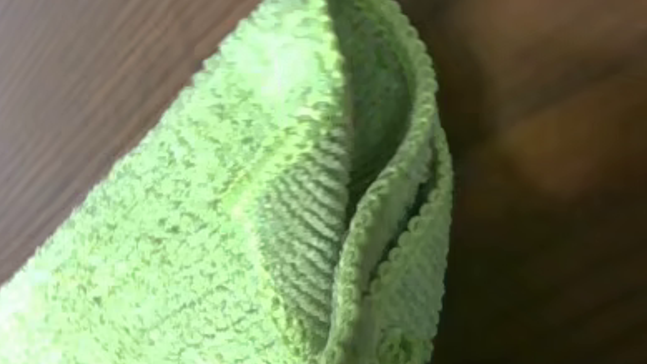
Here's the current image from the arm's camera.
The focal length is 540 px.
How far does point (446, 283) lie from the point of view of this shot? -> 9.5 cm.
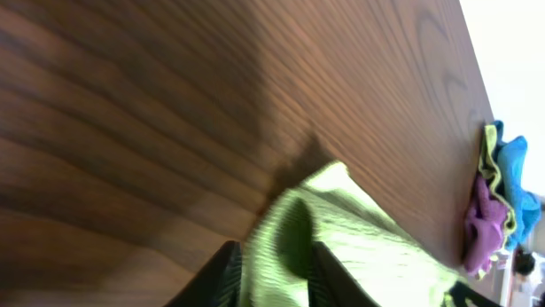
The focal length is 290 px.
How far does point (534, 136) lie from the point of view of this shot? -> 65.5 cm.
